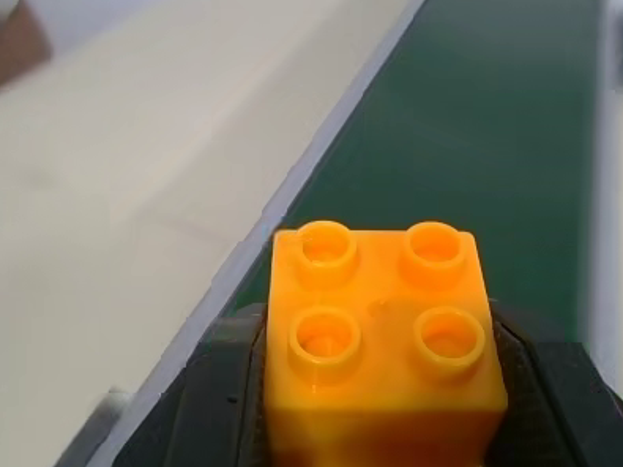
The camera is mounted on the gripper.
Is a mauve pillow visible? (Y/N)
N
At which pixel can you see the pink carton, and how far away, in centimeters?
no pink carton in this image
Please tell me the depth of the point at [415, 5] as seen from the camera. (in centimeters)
27.3
